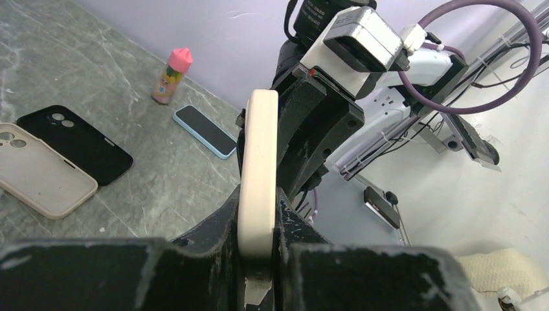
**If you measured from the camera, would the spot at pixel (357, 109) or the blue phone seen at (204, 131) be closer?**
The spot at pixel (357, 109).

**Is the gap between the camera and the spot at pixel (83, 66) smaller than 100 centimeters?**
Yes

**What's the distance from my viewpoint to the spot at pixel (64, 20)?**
The spot at pixel (64, 20) sits about 59.9 centimeters away.

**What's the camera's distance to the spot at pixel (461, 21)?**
Somewhere near 70.3 centimeters.

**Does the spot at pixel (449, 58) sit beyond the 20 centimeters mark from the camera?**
Yes

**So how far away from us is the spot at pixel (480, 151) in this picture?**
68.9 centimeters.

